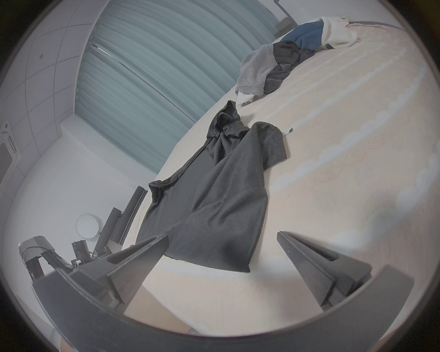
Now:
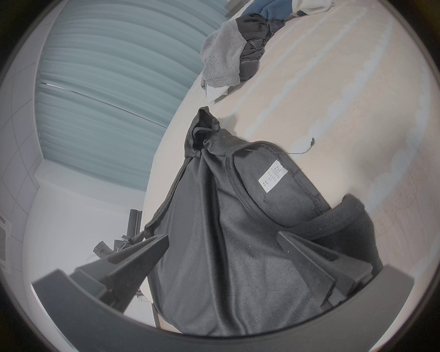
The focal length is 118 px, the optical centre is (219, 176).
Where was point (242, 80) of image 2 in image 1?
[265, 93]
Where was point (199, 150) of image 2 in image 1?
[219, 132]
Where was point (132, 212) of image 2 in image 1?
[139, 189]
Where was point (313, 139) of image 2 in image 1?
[292, 129]
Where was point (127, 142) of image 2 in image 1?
[157, 124]
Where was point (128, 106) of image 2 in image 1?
[166, 93]
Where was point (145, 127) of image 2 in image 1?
[176, 116]
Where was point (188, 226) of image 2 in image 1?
[192, 187]
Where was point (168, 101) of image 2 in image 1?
[203, 99]
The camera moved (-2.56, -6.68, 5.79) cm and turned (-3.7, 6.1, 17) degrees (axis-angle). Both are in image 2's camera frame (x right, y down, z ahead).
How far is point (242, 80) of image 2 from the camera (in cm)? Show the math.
In image 1: (265, 93)
Lens distortion: too large to triangulate
Depth ≈ 21.2 cm
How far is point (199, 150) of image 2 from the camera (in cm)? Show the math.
In image 1: (219, 132)
Lens distortion: small
With the camera's turn undone = (219, 132) rotated by (3.7, -6.1, -17) degrees = (192, 127)
Parallax in y = 127 − 150 = -23 px
Pixels from centre = 127 − 176 = -49 px
Depth = (focal length × move down − pixels from centre × move ahead) / parallax = (118 × (-6.68) − (-49) × 5.79) / (-23) = (-788.24 − (-283.71)) / (-23) = -504.53 / (-23) = 21.9 cm
